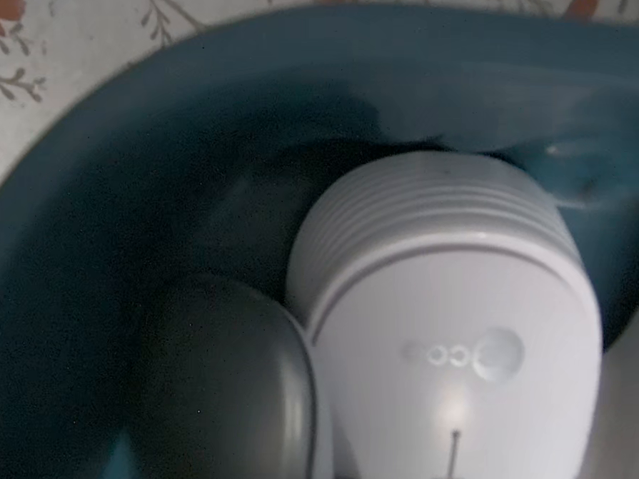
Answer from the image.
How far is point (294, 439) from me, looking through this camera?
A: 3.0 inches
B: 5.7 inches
A: 3.0 inches
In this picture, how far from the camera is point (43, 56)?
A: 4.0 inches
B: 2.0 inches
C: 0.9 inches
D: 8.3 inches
A: 4.0 inches
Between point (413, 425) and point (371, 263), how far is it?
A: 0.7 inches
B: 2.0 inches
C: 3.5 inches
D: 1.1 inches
D: 1.1 inches
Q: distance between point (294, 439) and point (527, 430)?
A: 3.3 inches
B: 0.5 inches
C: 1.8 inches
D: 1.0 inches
C: 1.8 inches
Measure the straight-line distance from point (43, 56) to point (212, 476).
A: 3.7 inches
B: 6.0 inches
A: 3.7 inches
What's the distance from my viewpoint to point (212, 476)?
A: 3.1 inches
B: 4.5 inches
A: 3.1 inches
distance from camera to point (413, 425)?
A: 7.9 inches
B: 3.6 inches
B: 3.6 inches
